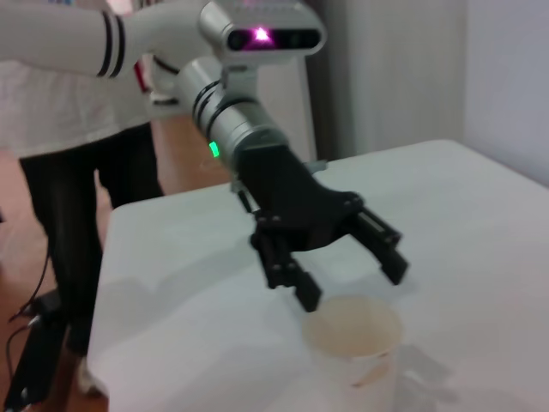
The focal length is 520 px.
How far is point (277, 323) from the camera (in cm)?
51.9
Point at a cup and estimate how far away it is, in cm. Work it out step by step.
Pixel: (353, 334)
Opposite edges: (311, 354), (396, 354)
Size in pixels = 396 − 311 = 85 px
Physical size ≈ 5.9 cm
Distance from the camera = focal length × physical size ÷ size in pixels = 520 × 5.9 ÷ 85 = 36.1 cm
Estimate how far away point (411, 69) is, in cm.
130.6
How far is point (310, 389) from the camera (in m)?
0.437
